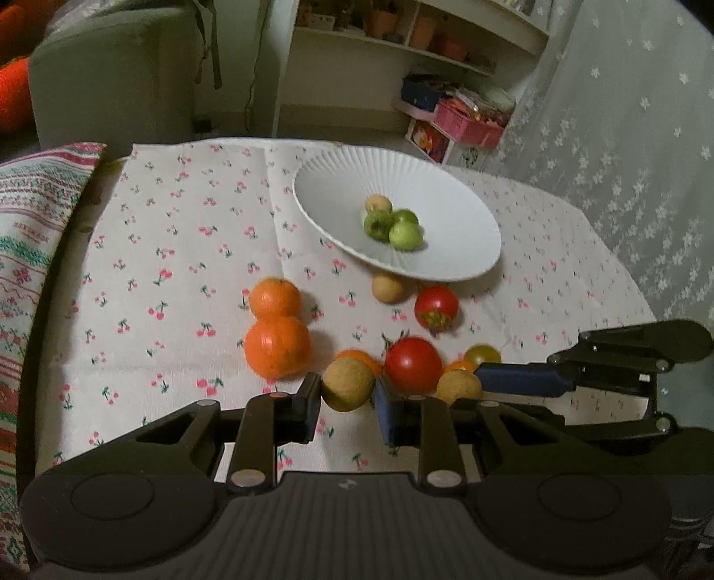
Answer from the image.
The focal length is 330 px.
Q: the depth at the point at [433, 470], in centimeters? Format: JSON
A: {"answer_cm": 6.5}
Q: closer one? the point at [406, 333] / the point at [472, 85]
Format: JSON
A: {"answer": "point at [406, 333]"}
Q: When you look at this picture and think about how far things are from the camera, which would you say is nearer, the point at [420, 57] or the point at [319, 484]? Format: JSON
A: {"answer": "point at [319, 484]"}
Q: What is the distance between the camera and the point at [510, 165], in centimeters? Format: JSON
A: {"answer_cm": 107.8}
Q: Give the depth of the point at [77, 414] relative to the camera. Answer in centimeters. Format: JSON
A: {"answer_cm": 15.8}
